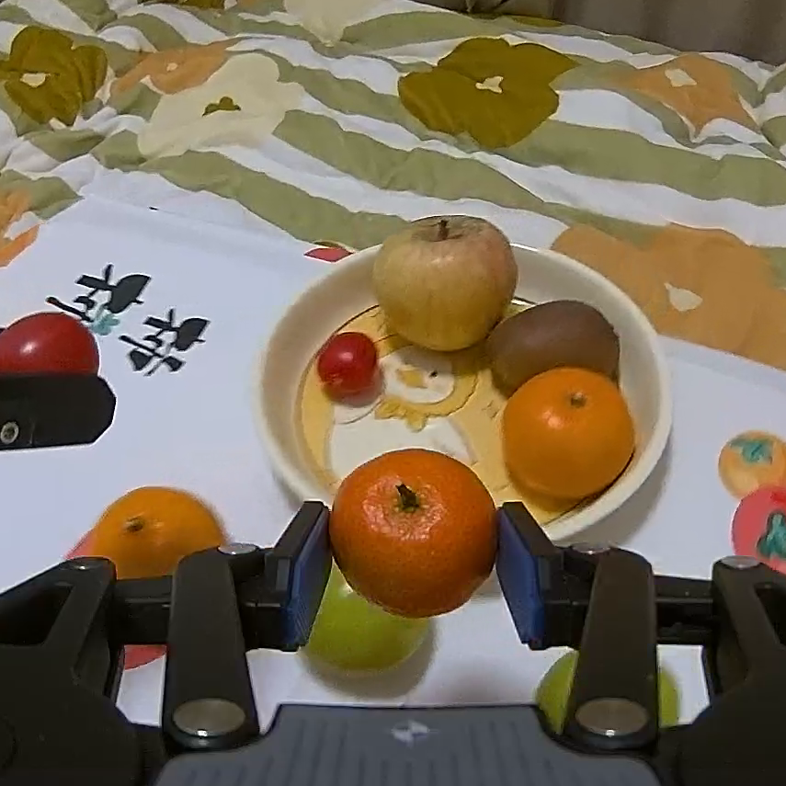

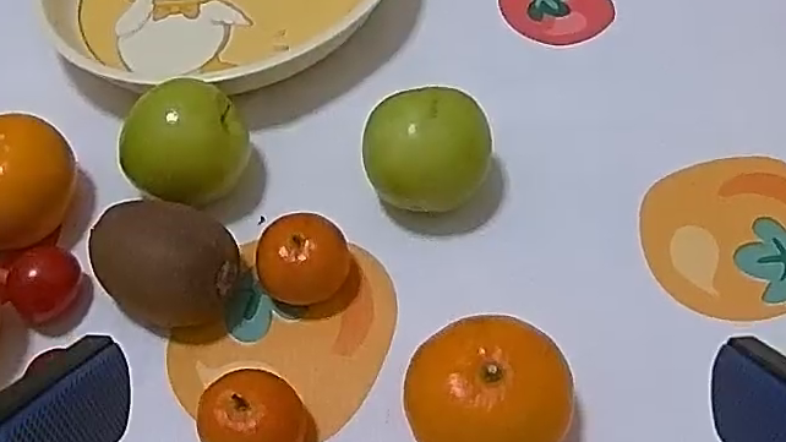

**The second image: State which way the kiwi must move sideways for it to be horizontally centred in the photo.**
right

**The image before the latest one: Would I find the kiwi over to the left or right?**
right

